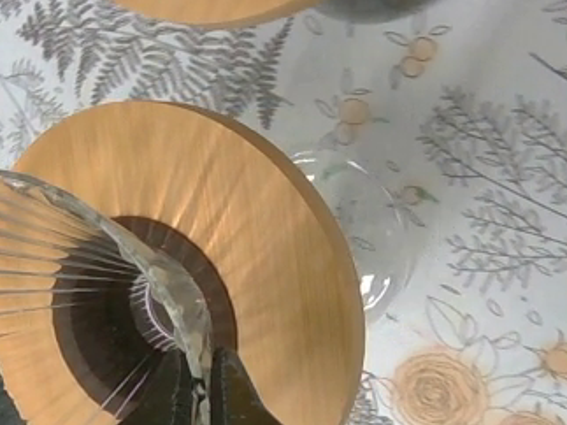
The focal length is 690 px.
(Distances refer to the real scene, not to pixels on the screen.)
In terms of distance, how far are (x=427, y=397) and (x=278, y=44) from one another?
17.0cm

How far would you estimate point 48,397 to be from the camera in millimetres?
196

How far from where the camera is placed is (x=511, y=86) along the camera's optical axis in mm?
279

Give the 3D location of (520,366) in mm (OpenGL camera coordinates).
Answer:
(97, -64, -290)

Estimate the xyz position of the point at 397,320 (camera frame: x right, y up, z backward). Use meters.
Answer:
(0.050, -0.048, -0.308)

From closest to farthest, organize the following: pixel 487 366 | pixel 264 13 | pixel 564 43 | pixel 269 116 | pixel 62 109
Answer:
pixel 264 13 → pixel 564 43 → pixel 487 366 → pixel 269 116 → pixel 62 109

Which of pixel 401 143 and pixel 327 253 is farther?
pixel 401 143

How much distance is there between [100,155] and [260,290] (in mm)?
57

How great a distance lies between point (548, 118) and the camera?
0.903 feet

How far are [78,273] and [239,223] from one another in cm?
5.3

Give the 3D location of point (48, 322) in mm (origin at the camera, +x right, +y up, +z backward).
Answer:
(-68, -32, -192)

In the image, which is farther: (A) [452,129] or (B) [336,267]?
(A) [452,129]

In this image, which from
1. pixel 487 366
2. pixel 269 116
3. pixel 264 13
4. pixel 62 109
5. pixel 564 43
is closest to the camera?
pixel 264 13

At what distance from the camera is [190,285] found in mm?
168

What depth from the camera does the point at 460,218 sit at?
0.959ft

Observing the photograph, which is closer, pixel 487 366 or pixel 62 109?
pixel 487 366

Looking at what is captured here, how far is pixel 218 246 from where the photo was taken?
0.171 meters

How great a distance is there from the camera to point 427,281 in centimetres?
30.0

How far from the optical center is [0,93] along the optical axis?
37.9 centimetres

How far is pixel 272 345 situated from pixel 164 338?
4.4 centimetres

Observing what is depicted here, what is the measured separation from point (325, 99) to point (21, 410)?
183 millimetres

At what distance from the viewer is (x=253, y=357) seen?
17.1cm

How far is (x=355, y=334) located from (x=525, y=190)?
144 millimetres
